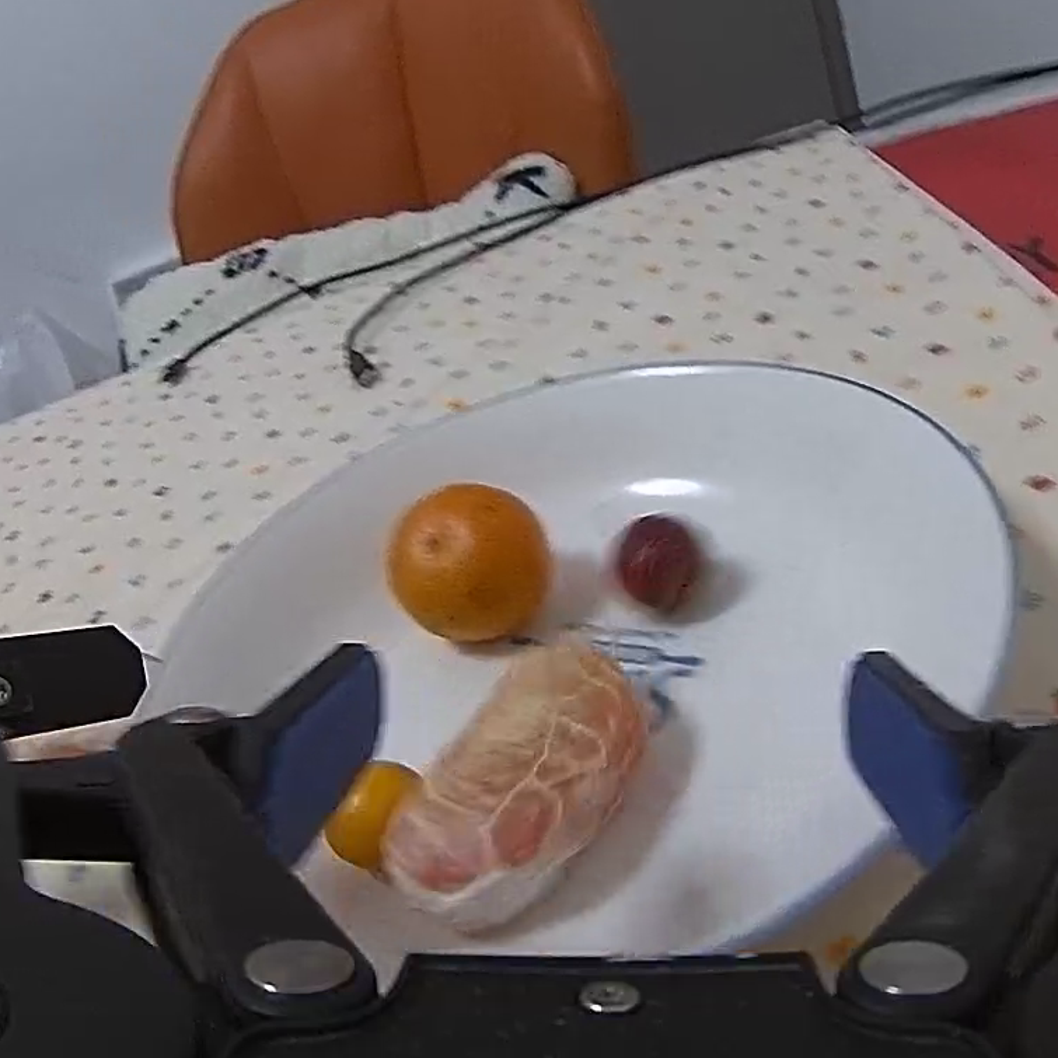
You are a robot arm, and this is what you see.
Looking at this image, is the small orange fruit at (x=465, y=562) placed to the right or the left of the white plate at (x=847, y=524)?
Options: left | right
left
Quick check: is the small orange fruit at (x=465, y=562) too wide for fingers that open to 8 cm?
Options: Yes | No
No
